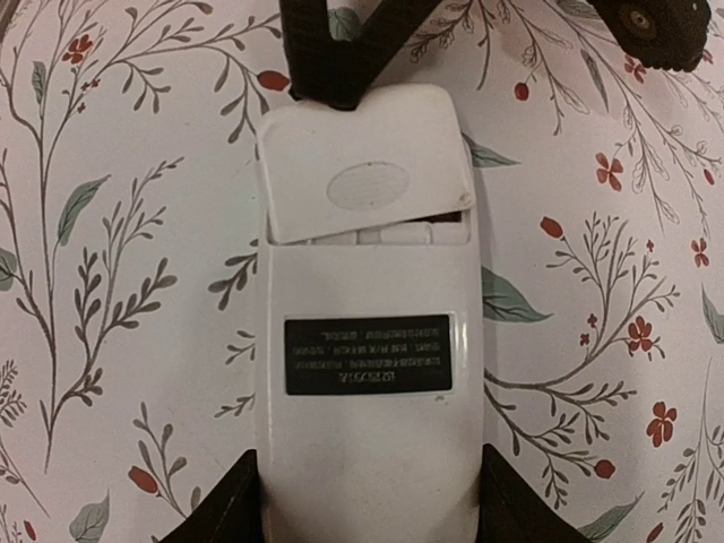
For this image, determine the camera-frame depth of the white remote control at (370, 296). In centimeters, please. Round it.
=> Estimated at 9 centimeters.
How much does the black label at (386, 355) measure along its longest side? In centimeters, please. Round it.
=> It comes to about 4 centimeters.
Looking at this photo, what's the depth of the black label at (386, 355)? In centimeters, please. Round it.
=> About 8 centimeters.
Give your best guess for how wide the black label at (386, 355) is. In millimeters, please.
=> Roughly 17 millimeters.
